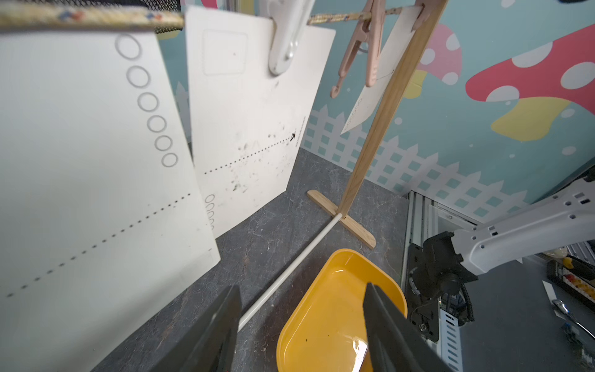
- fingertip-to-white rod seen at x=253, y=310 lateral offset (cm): left 8.5
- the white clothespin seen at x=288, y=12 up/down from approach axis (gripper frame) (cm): up 11.2
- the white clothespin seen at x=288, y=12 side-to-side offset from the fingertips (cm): left 0.6
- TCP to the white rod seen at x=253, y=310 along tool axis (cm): 17.1
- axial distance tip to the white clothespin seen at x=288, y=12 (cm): 6.9
